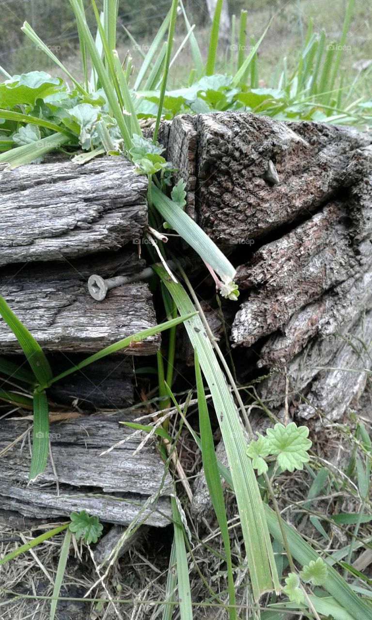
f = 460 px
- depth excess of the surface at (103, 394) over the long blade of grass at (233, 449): 126 millimetres
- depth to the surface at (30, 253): 412 millimetres
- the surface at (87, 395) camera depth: 484 millimetres
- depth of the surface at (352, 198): 529 millimetres
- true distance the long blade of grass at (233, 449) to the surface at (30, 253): 243 millimetres
